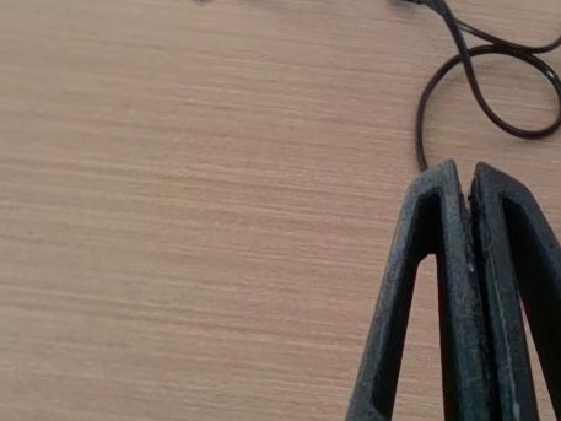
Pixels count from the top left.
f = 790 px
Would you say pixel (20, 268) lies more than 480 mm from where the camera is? No
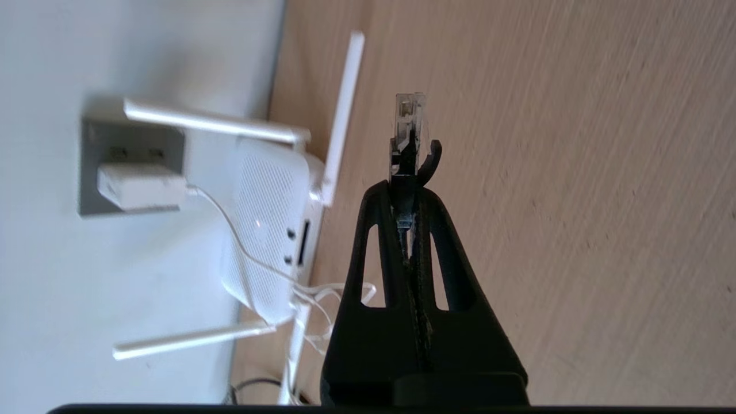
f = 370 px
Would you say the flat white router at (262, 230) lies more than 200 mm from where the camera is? Yes
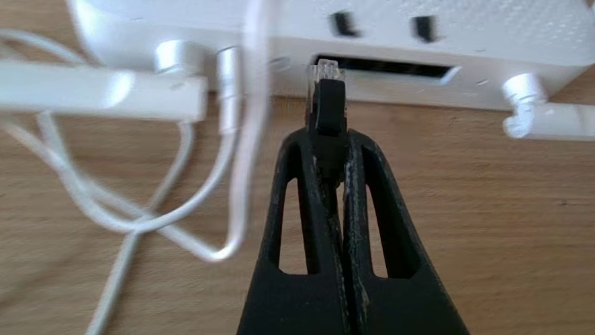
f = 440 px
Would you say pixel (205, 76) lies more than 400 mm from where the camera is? No
